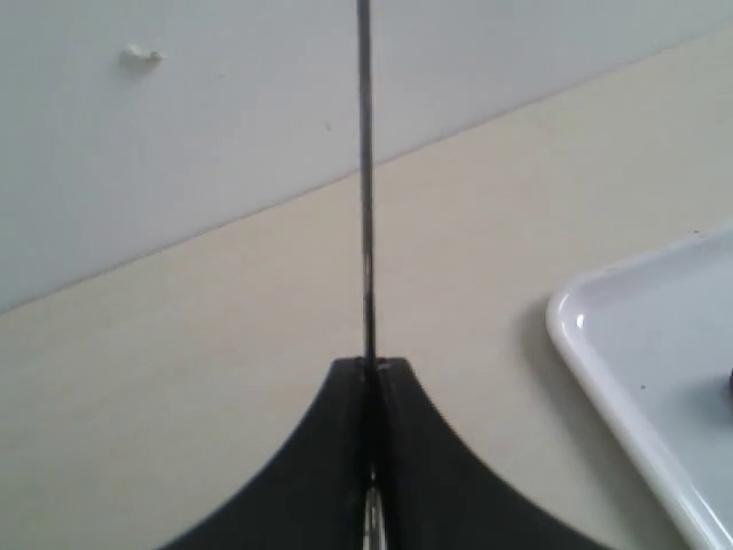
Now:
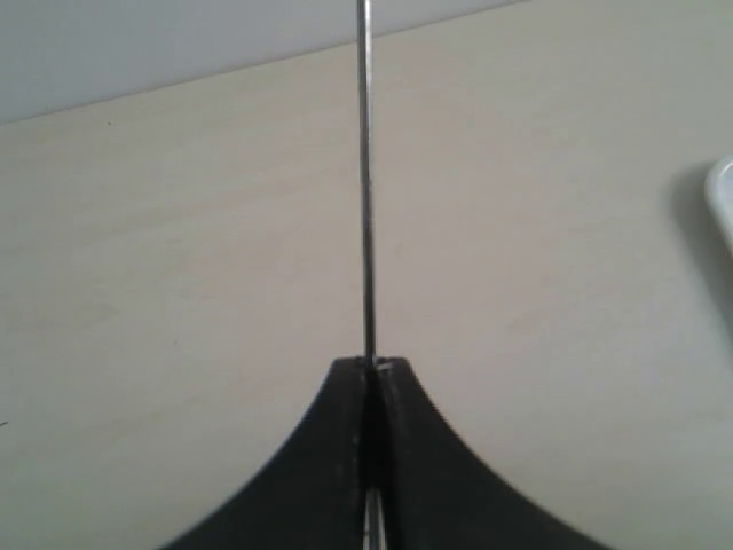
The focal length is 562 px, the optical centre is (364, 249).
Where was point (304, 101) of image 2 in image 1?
[143, 299]
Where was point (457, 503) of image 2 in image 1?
on the gripper
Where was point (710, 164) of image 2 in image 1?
[552, 295]
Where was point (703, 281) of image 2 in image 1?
[563, 427]
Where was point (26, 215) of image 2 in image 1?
out of view
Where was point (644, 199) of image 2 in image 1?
[489, 344]
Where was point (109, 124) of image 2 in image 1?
out of view
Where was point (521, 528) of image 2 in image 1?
on the gripper
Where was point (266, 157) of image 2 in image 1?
[97, 365]
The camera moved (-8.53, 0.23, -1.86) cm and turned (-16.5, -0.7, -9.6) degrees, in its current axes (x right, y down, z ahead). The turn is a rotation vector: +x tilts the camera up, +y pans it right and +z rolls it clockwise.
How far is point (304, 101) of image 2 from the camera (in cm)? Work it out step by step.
Match in image 1: (143, 299)
Lens distortion: small
Corrected for the turn = (143, 299) rotated by (16.5, 0.7, 9.6) degrees = (154, 98)
Disparity in x = 154 - 304 = -150 px
Pixels from centre = 154 - 364 = -210 px
Depth = (focal length * move right - pixels from centre * move ahead) / disparity = (562 * (-8.53) - (-210) * (-1.86)) / (-150) = (-4793.86 - 390.6) / (-150) = -5184.46 / (-150) = 34.6 cm
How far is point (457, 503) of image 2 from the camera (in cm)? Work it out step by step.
Match in image 1: it moves with the camera, so can't triangulate
Depth by eye ~ 6.7 cm
